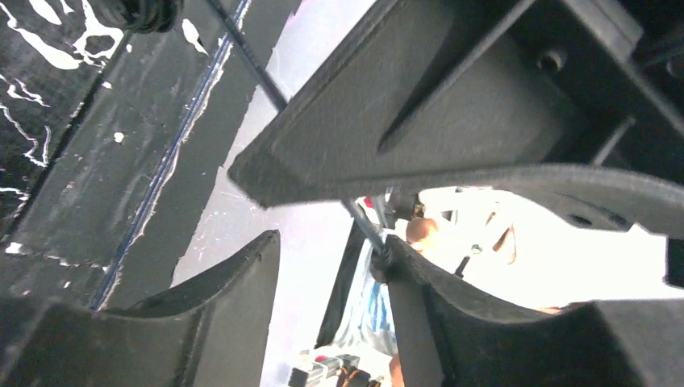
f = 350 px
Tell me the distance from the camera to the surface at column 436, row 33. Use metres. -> 0.082
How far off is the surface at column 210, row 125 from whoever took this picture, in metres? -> 0.275
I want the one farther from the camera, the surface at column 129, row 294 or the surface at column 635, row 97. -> surface at column 129, row 294
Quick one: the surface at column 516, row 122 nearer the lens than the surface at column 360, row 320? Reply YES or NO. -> YES.
